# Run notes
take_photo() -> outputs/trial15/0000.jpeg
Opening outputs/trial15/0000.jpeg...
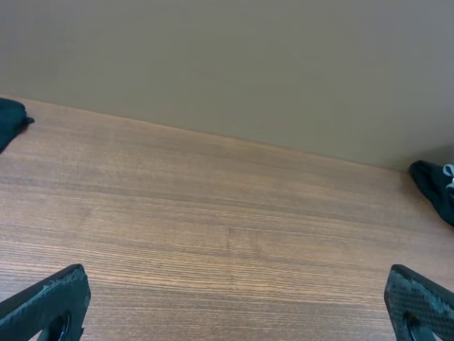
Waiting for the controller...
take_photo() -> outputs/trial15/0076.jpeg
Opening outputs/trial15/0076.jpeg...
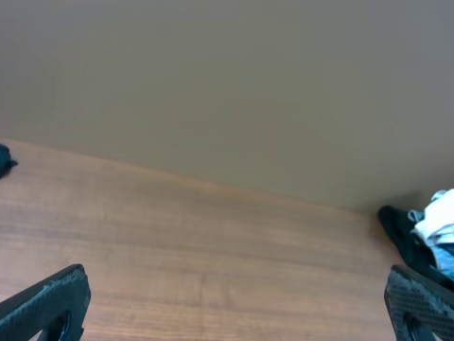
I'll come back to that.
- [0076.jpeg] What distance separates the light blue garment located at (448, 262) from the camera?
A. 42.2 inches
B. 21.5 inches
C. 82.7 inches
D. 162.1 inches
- B
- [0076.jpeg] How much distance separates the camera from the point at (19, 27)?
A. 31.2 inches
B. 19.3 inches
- B
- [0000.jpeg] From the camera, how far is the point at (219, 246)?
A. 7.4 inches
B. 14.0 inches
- B
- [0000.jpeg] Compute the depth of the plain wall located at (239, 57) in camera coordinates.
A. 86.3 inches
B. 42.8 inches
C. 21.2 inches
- C
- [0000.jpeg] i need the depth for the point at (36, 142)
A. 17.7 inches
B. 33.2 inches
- A
